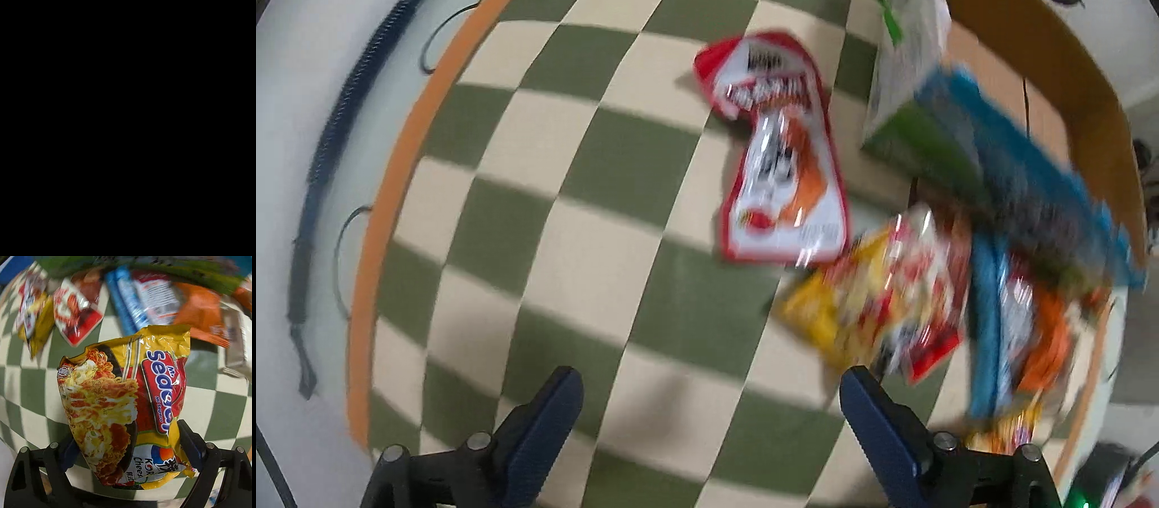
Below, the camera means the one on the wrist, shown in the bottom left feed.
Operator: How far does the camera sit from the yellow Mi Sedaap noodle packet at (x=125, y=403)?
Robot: 8.1 centimeters
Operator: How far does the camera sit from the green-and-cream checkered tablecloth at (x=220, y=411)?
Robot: 12.3 centimeters
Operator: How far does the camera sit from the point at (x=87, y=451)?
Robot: 7.8 centimeters
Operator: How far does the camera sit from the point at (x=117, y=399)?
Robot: 8.2 centimeters
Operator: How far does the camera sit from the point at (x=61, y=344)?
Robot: 14.0 centimeters
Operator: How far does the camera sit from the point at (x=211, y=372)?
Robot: 12.3 centimeters
